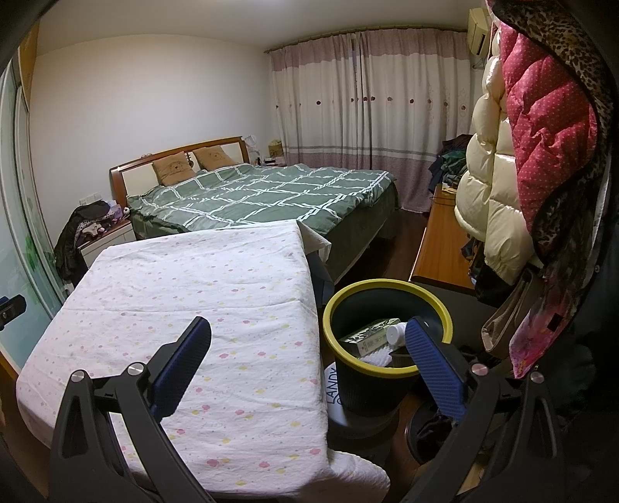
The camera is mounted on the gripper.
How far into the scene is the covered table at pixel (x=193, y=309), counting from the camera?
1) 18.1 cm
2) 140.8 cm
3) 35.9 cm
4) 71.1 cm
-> 3) 35.9 cm
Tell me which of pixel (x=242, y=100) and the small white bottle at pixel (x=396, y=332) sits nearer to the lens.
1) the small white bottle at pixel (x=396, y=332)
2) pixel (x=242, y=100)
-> 1) the small white bottle at pixel (x=396, y=332)
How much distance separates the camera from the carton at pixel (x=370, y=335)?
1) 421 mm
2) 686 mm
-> 1) 421 mm
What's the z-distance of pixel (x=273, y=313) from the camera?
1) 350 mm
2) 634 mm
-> 1) 350 mm
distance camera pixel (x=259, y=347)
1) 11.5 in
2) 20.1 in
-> 1) 11.5 in
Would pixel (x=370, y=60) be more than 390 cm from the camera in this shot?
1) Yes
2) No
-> 2) No
